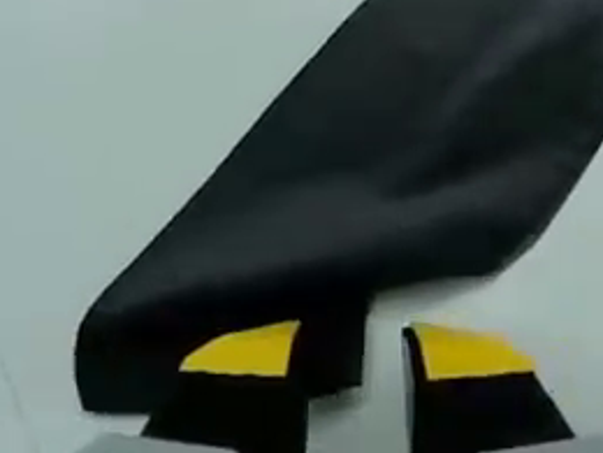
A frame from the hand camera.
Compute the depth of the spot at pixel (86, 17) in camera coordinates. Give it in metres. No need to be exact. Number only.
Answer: 0.23
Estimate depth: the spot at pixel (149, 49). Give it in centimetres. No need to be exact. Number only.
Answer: 21
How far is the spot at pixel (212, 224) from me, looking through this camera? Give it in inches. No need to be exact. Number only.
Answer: 6
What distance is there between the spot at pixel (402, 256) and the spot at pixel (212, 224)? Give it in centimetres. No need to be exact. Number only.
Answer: 6
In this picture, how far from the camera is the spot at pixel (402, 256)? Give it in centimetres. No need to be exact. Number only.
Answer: 14
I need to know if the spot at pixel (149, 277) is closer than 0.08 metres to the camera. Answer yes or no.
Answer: No
